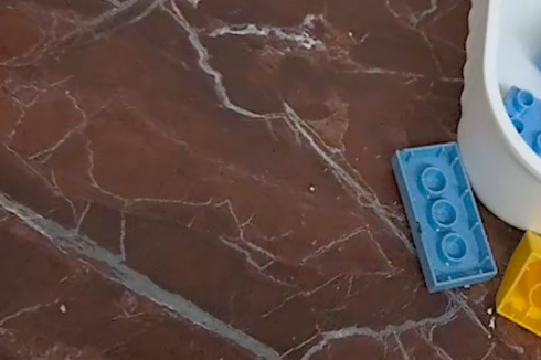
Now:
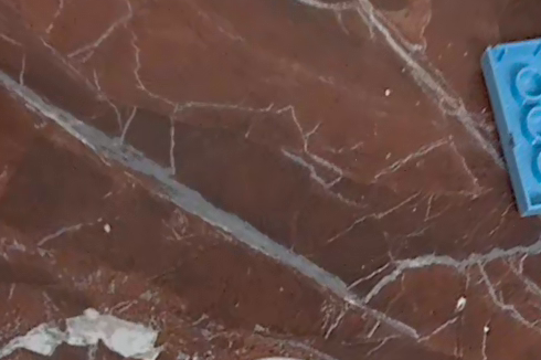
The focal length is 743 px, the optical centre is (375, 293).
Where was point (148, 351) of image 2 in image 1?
out of view
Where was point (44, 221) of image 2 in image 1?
[5, 303]
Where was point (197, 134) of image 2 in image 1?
[145, 225]
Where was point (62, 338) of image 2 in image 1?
out of view
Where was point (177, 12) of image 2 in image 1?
[126, 121]
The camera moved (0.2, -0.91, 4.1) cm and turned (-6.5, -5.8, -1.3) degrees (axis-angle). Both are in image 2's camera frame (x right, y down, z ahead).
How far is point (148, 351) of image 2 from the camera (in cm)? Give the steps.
In image 1: out of view, so can't triangulate
Estimated depth ~ 25.9 cm
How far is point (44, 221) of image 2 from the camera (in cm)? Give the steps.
In image 1: (5, 303)
Lens distortion: small
Without the rotation = (5, 303) rotated by (6.5, 5.8, 1.3) degrees = (94, 213)
Parallax in x = 94 - 44 = 50 px
Pixels from centre = 94 - 375 = -281 px
Depth = (focal length * move right - pixels from centre * move ahead) / parallax = (743 * 0.2 - (-281) * 4.1) / 50 = (148.6 - (-1152.1)) / 50 = 1300.7 / 50 = 26.0 cm
